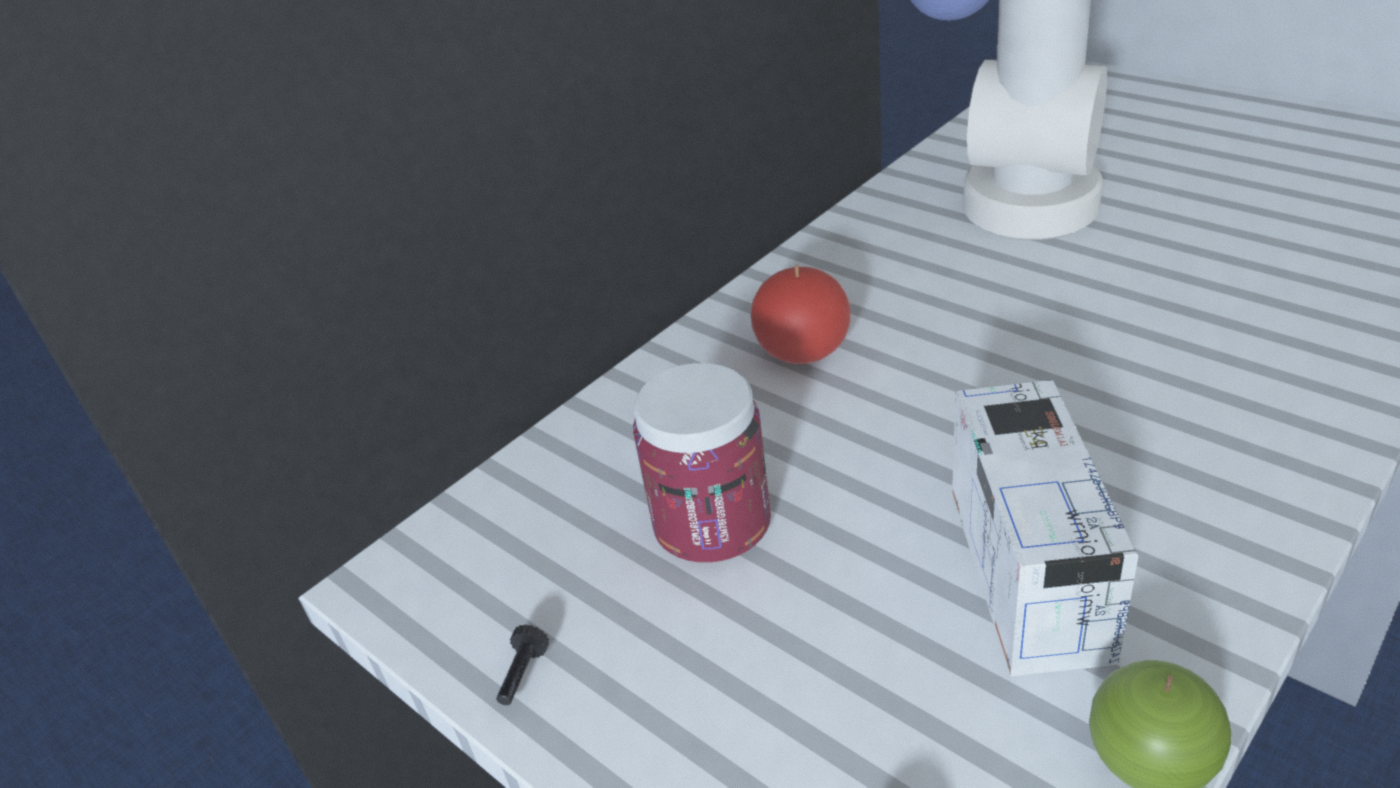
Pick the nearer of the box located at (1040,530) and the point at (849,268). Closer: the box located at (1040,530)
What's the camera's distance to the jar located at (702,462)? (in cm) Estimated at 67.4 centimeters.
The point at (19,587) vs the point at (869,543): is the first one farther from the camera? Yes.
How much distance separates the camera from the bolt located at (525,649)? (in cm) The depth is 67.6 centimeters.
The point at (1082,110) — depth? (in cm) Roughly 93.3 centimeters.
